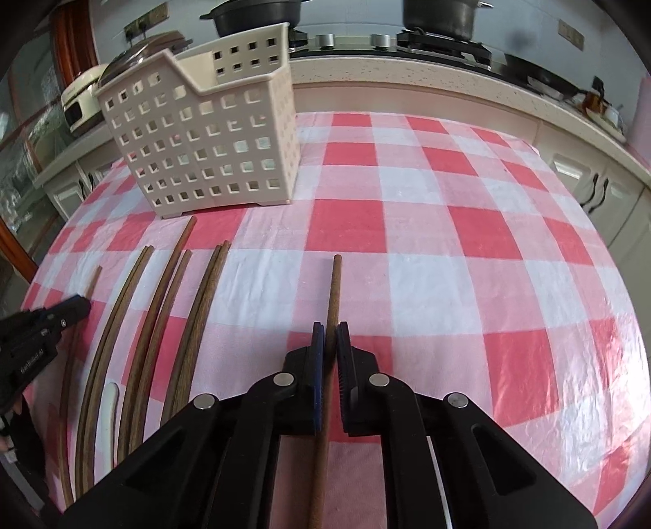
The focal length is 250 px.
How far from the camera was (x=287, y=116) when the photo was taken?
0.566 feet

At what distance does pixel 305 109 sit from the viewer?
35.7 cm

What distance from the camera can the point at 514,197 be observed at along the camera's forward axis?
0.660 ft

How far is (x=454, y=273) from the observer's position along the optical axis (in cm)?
15.2

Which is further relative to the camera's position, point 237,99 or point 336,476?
point 237,99

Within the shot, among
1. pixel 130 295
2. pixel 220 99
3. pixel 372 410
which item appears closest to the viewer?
pixel 372 410

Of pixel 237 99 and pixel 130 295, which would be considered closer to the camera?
pixel 237 99

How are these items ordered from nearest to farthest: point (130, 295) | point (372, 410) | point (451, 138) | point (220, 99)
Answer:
1. point (372, 410)
2. point (220, 99)
3. point (130, 295)
4. point (451, 138)

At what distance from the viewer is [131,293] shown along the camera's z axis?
0.520 feet

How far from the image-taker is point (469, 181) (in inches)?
8.55

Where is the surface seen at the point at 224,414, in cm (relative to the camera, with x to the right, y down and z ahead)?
(-3.1, 4.6, 6.3)

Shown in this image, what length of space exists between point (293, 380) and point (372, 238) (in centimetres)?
12.2

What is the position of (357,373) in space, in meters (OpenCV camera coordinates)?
(0.012, 0.039, 0.085)

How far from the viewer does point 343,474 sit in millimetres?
87

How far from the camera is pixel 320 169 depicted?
237 mm

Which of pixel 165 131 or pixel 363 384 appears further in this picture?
pixel 165 131

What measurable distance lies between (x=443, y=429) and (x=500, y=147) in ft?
1.267

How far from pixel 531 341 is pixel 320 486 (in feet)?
0.481

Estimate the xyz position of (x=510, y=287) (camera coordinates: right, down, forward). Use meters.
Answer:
(0.128, 0.015, 0.140)

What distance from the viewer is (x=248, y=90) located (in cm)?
12.5

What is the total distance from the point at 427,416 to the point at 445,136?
1.131 feet

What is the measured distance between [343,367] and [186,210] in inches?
7.84

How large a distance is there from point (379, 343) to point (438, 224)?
0.353 ft
